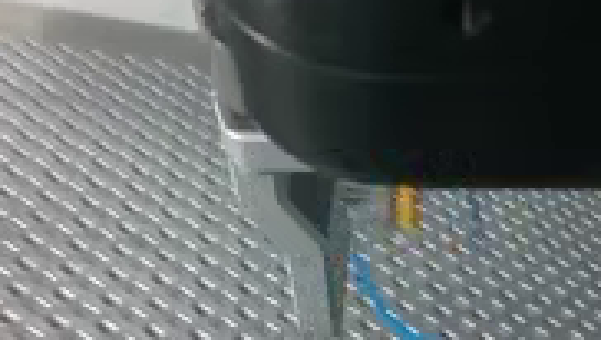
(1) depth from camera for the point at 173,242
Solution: 20.6 inches
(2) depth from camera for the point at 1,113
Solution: 23.9 inches
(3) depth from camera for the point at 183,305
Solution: 18.8 inches
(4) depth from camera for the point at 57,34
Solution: 28.1 inches
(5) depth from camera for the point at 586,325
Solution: 20.3 inches
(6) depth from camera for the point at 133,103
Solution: 25.5 inches
